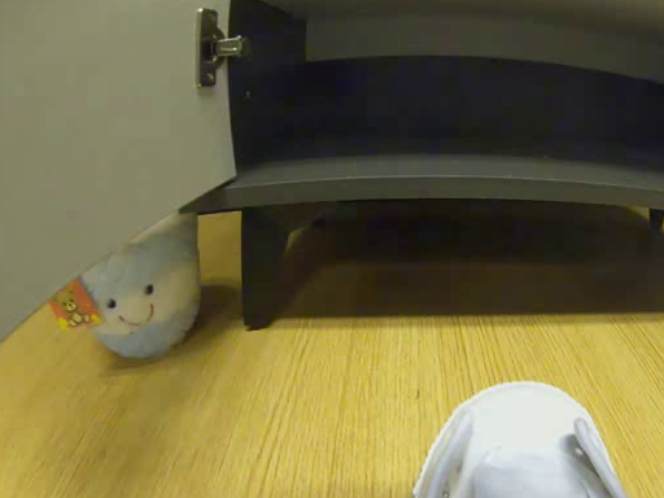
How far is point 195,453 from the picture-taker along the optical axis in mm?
207

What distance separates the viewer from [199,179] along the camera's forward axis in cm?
24.8

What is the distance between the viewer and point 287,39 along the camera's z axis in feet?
1.254

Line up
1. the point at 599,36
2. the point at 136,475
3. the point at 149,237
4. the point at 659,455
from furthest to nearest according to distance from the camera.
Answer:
the point at 599,36, the point at 149,237, the point at 136,475, the point at 659,455

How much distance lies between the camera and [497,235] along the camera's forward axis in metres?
0.437

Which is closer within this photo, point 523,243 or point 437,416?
point 437,416

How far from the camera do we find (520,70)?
42.6cm

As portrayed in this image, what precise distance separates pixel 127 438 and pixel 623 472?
29.7cm

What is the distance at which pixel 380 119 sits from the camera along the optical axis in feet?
1.591

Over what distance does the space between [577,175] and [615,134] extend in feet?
0.978

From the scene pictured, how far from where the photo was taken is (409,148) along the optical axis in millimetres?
326

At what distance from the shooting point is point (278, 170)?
0.293 metres

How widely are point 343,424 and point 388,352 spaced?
74 millimetres

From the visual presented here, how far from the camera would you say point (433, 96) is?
46.0cm

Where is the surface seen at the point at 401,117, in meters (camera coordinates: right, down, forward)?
(0.074, -0.184, 0.480)

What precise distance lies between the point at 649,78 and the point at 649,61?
0.028 meters

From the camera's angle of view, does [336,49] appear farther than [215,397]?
Yes

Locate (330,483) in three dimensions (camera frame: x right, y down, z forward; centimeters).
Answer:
(-0.8, 13.0, 17.7)

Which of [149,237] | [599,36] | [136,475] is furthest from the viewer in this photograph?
[599,36]

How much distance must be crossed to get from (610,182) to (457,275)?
0.575 ft

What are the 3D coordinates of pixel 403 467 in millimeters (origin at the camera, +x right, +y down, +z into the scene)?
(31, 124, 179)

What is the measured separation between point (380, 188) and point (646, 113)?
424mm

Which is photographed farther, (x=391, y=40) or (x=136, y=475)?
(x=391, y=40)
